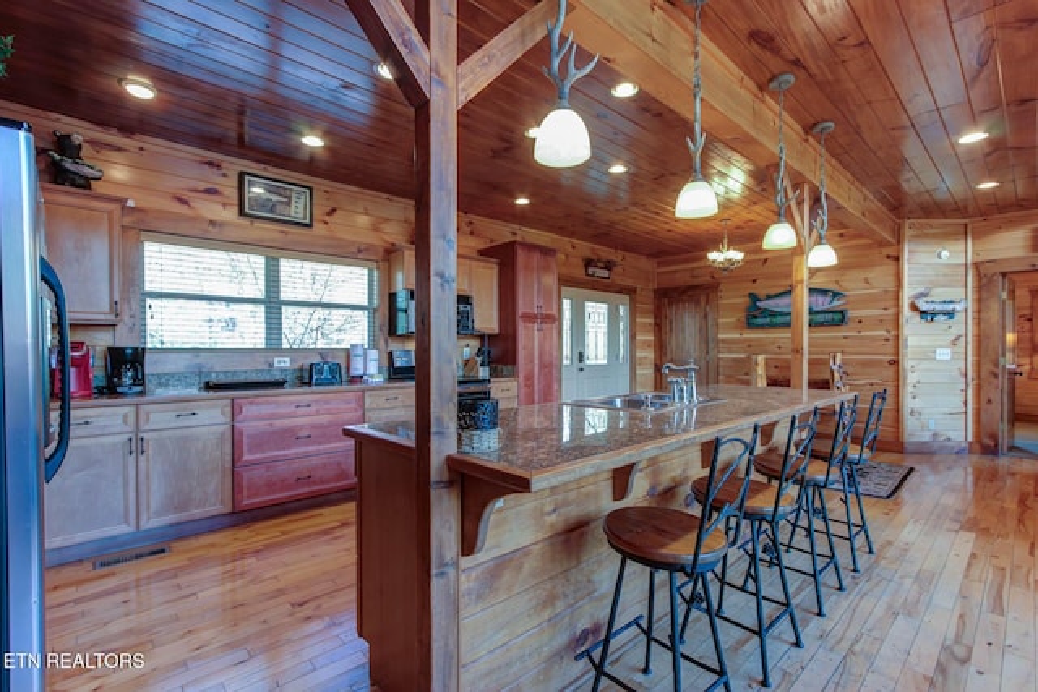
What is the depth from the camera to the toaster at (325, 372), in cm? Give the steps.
Opposite edges: (308, 374), (342, 374)
True size across the line of sight: about 27.4 cm
Apparent size = 342 - 308 = 34 px
Focal length: about 480 px
Distance = focal length * true size / apparent size = 480 * 27.4 / 34 = 386.8 cm
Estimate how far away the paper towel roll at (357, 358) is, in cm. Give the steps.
Opposite edges: (357, 343), (356, 377)
True size across the line of sight: about 29.4 cm
Apparent size = sqrt((357 - 356)^2 + (377 - 343)^2) = 34 px
Distance = focal length * true size / apparent size = 480 * 29.4 / 34 = 415.1 cm
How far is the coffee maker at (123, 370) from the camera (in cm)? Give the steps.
Opposite edges: (125, 346), (125, 394)
True size across the line of sight: about 31.2 cm
Apparent size = 394 - 346 = 48 px
Distance = focal length * true size / apparent size = 480 * 31.2 / 48 = 312.0 cm
